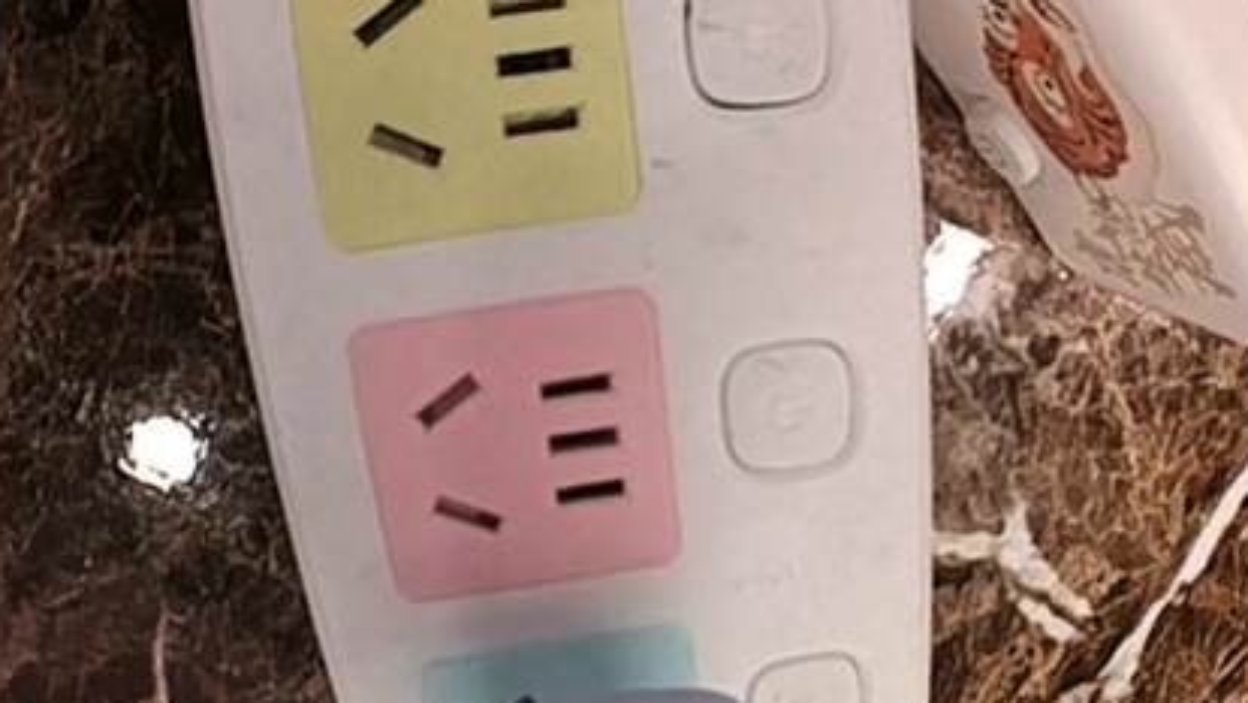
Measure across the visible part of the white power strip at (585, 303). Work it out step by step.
Real size ≈ 7.5 cm
Edge pixels: (248, 328), (919, 279)
Size in pixels = √((919 − 248)² + (328 − 279)²) = 673 px
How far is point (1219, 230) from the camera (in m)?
0.09
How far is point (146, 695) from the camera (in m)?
0.15
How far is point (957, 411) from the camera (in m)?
0.15
